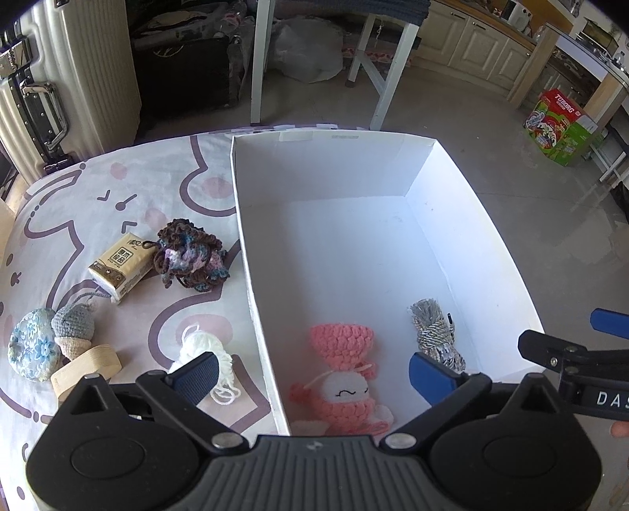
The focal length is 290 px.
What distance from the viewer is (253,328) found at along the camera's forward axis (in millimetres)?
295

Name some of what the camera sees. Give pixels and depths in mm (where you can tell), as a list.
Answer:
- tissue pack (120,267): 264 mm
- grey crochet cone (75,330): 222 mm
- wooden ring (87,370)
- white open box (244,236)
- blue floral pouch (32,350)
- pink crochet doll (342,370): 256 mm

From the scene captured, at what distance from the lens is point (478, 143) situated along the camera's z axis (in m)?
0.884

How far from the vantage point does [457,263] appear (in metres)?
0.337

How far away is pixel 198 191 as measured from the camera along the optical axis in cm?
36.5

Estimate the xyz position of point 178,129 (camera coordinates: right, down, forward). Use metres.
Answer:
(-0.366, -0.429, 0.652)

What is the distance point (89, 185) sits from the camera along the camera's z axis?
34.0cm

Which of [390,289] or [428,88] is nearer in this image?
[390,289]

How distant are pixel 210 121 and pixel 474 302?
0.763m

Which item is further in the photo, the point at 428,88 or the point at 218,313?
the point at 428,88

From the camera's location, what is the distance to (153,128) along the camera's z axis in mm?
647

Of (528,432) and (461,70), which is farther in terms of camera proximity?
(461,70)

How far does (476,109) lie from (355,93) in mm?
684

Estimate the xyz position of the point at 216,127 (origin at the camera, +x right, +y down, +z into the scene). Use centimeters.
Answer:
(-25.9, -42.5, 66.9)

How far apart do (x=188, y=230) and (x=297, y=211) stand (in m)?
0.152

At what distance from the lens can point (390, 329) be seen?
320mm

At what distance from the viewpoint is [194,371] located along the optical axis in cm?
11.1

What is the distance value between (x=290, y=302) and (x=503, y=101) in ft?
6.334
